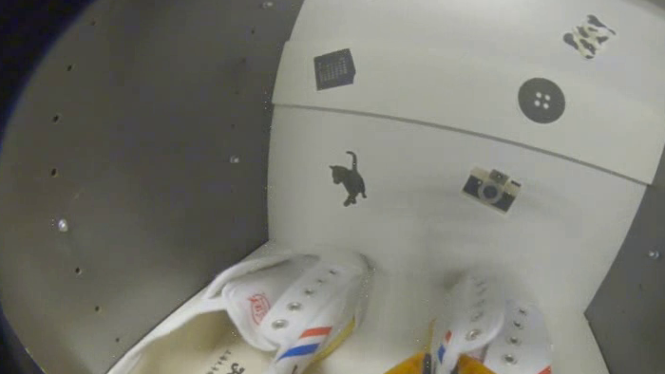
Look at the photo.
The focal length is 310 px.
- Give the 3D distance separating the point at (362, 266) and the point at (432, 180). Give it in millimeters. Answer in a sentence.
- My estimate is 96 mm.
- The point at (560, 259) to the point at (488, 182), how far (millimeters)? Tell me briefly.
- Just about 98 mm.
- How far does the point at (488, 182) lie from the point of view of this shot (millimeters)? Tell me briefly.
- 214 mm from the camera.
- In terms of distance from the camera, by what margin does the point at (230, 263) exceed the point at (443, 127) (millimeters)? Answer in a sentence.
- That's about 52 mm.
- need distance the point at (443, 127) to the point at (375, 169)
Give it in millimeters. Tell me briefly.
- roughly 66 mm
- How far is the point at (560, 259) from me, looking through this camera (millimeters)? Answer in a sentence.
- It's roughly 196 mm from the lens.
